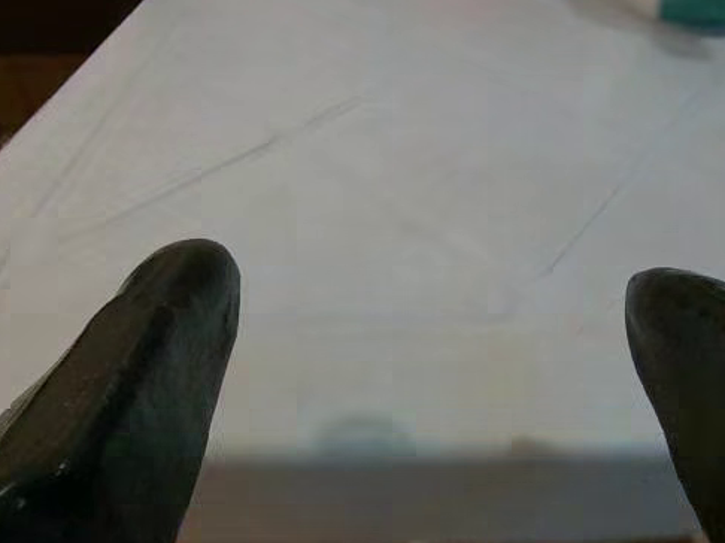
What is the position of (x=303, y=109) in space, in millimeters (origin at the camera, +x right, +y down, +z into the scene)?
(-24, -67, 249)

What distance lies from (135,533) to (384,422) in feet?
0.24

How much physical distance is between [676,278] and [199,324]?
0.07 m

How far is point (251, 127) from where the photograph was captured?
0.24m

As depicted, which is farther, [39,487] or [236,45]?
[236,45]

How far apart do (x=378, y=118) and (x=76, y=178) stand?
0.11 meters

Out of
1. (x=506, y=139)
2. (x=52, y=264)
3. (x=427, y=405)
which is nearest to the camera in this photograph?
(x=427, y=405)

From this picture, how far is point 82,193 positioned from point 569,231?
159 mm

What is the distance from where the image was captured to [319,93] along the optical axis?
261 millimetres

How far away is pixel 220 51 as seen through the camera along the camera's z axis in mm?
299

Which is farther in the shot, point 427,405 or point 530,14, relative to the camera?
point 530,14

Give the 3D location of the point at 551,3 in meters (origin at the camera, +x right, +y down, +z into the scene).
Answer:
(0.118, -0.167, 0.362)

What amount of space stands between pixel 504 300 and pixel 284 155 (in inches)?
3.99

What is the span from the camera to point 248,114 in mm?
246

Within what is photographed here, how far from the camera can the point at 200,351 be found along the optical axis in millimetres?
85

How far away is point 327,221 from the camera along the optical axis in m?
0.19

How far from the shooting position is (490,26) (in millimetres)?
329

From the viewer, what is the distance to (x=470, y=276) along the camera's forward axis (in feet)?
0.56

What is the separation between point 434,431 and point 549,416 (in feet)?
0.09

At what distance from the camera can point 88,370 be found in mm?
68

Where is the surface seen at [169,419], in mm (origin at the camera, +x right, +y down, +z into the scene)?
(-23, 18, 75)

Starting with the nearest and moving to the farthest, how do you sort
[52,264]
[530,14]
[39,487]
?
[39,487]
[52,264]
[530,14]
